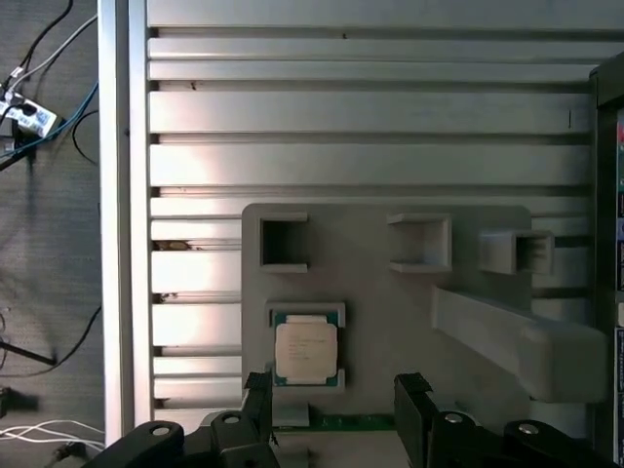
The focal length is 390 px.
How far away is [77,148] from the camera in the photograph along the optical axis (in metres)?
1.080

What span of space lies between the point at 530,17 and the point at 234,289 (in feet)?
1.002

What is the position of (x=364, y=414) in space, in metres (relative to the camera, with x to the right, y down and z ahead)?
(0.039, 0.130, 0.284)

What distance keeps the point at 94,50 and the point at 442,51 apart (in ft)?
3.719

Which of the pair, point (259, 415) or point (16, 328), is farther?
point (16, 328)

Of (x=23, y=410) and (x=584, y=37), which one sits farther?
(x=23, y=410)

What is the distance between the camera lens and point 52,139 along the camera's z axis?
1.074 m

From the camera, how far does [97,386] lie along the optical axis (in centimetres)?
109.7

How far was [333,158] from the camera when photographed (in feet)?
0.948

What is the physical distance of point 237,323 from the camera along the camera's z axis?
288 mm

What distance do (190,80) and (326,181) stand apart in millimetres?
126

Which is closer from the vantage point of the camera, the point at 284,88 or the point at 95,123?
the point at 284,88

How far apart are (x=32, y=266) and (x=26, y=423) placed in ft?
1.495

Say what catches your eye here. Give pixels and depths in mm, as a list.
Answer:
- cpu (304,352): 269 mm

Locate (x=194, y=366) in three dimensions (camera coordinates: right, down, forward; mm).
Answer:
(-88, 96, 289)

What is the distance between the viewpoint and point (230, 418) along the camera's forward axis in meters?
0.102

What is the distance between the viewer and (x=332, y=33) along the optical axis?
0.289 m

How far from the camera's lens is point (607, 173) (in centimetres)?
27.5
